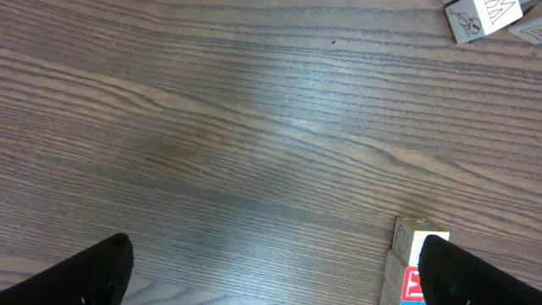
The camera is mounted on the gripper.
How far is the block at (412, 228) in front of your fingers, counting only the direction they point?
99 millimetres more.

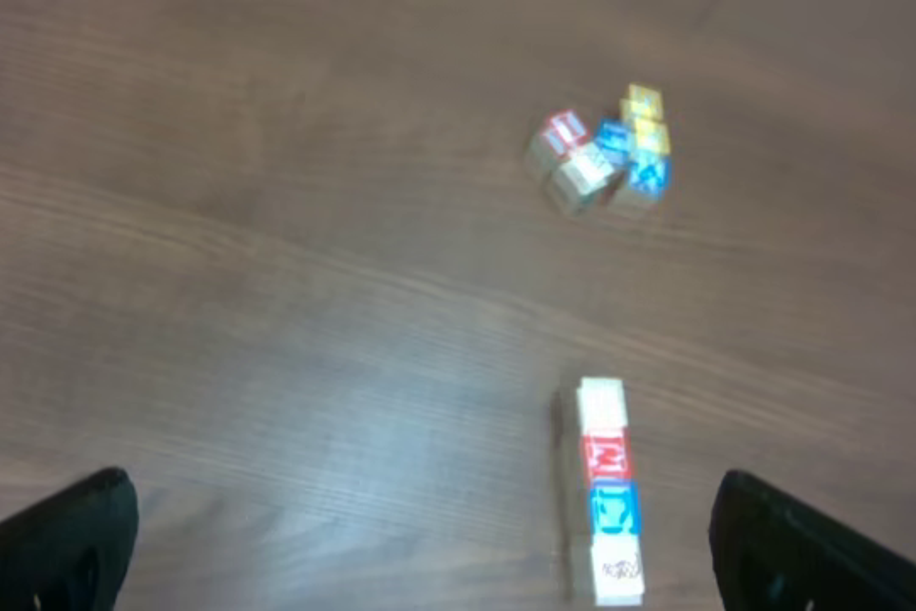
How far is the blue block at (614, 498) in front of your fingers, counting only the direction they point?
170 millimetres more.

